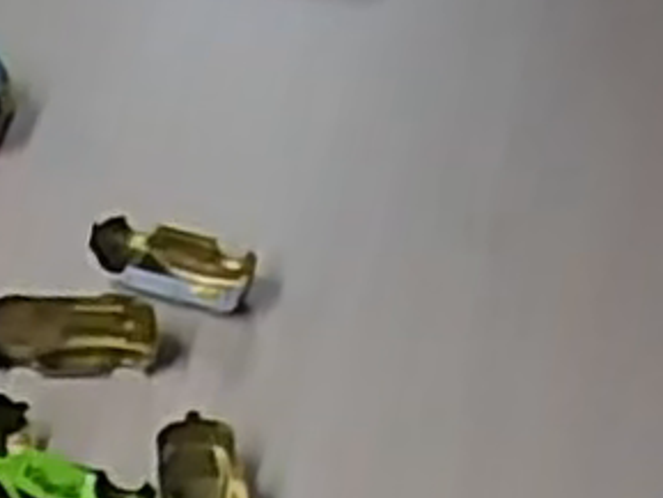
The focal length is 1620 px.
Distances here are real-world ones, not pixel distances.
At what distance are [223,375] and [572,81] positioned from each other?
0.961 feet

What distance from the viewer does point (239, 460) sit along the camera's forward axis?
1.797 feet

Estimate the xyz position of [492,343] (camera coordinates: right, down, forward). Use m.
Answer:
(0.063, 0.037, 0.650)

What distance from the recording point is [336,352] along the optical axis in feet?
2.030

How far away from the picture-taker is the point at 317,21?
2.547ft

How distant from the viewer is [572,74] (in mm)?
800

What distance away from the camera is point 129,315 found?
595 mm

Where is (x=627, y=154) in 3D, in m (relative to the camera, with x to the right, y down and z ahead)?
(0.141, -0.045, 0.797)

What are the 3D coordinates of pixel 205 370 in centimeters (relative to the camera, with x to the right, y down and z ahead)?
(-4.6, 4.4, 58.6)

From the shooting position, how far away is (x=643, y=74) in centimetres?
80.9

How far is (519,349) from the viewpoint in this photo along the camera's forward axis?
2.165ft

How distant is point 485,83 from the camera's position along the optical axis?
0.794 meters

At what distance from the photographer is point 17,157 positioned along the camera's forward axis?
698 mm
